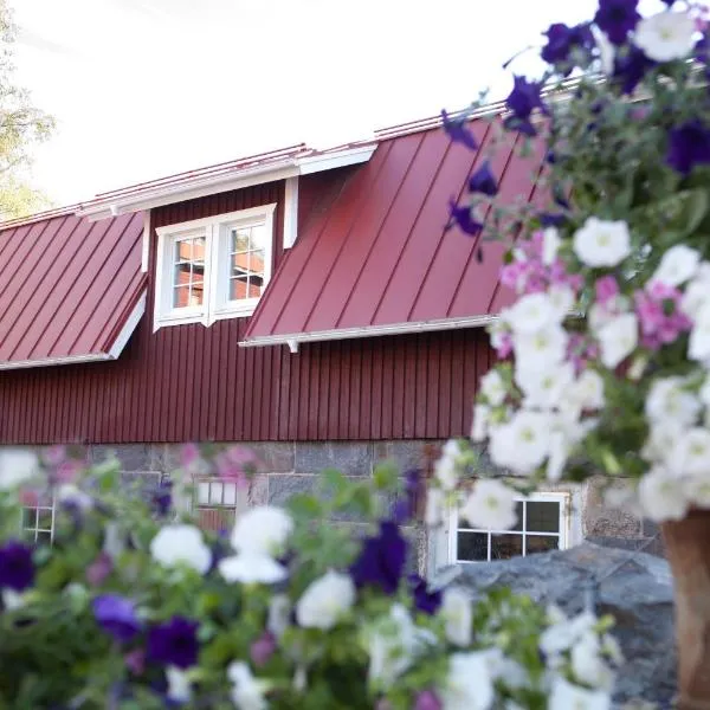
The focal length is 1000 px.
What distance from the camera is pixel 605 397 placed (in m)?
2.02

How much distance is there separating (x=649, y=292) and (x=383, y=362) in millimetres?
6253

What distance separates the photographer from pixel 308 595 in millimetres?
1703

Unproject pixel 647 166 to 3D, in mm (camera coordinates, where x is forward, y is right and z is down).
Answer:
(2275, 664, -428)

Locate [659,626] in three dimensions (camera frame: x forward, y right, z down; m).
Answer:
(2.85, 0.87, 0.77)

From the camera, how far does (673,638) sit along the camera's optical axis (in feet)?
9.06

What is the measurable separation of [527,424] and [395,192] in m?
6.84

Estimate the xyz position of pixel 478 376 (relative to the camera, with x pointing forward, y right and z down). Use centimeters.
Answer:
(762, 94, 17)

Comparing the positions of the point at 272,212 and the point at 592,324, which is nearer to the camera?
the point at 592,324

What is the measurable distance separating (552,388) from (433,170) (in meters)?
6.73

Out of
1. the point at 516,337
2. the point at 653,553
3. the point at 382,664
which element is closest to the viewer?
the point at 382,664

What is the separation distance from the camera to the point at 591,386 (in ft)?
6.35

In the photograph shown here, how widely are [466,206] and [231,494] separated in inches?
285

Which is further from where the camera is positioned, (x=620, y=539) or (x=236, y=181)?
(x=236, y=181)

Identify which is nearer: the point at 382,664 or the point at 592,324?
the point at 382,664

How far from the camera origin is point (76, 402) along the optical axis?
10555 millimetres

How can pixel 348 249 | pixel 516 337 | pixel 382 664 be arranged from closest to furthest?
pixel 382 664, pixel 516 337, pixel 348 249

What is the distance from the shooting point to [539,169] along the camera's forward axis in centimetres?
741

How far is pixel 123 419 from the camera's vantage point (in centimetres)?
1004

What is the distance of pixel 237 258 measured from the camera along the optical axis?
377 inches

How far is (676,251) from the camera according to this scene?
1894 millimetres

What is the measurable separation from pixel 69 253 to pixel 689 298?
10.4m

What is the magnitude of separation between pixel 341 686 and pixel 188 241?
28.2ft
